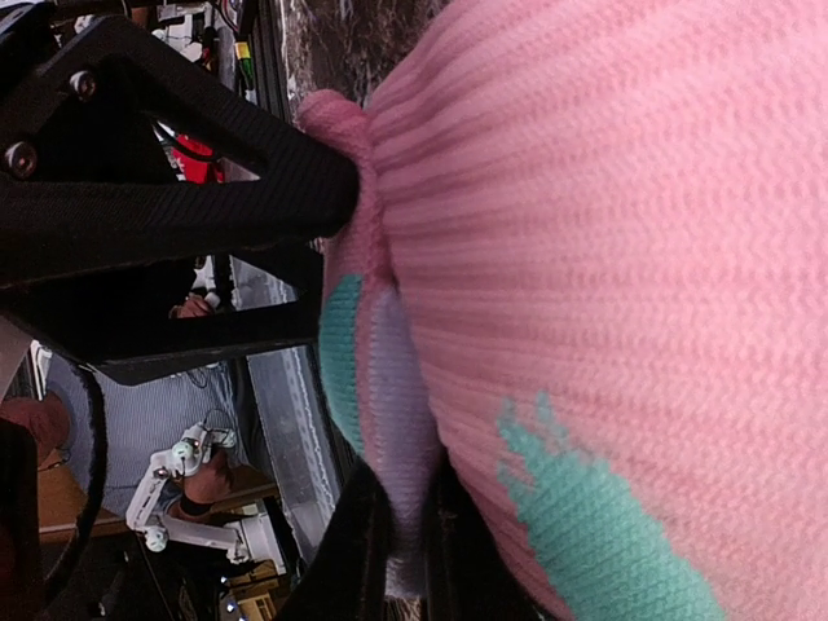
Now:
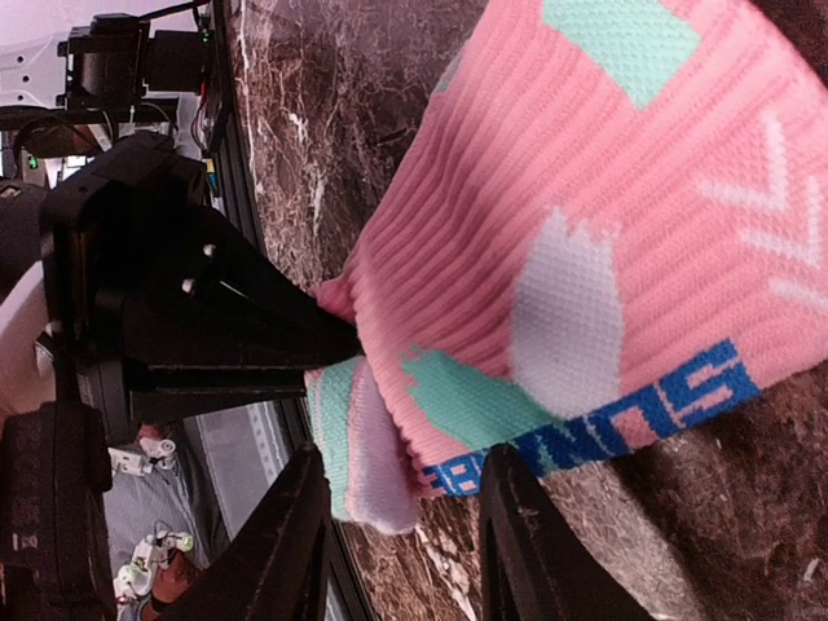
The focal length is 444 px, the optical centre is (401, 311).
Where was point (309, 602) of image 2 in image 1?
on the gripper
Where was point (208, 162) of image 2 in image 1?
[243, 46]
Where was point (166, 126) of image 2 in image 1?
[205, 6]
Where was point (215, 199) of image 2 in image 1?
[247, 92]
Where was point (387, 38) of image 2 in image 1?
out of view
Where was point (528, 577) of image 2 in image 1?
on the gripper
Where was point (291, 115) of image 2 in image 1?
out of view
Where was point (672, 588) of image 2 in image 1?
out of view
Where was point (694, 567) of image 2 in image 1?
out of view
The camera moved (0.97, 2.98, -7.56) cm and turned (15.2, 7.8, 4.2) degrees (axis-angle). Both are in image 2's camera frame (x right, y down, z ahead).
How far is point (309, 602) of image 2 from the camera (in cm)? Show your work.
Same point in image 1: it moves with the camera, so can't triangulate
Depth ≈ 6.4 cm
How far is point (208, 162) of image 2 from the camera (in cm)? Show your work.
Same point in image 1: (243, 46)
Lens distortion: too large to triangulate
Depth ≈ 39.8 cm
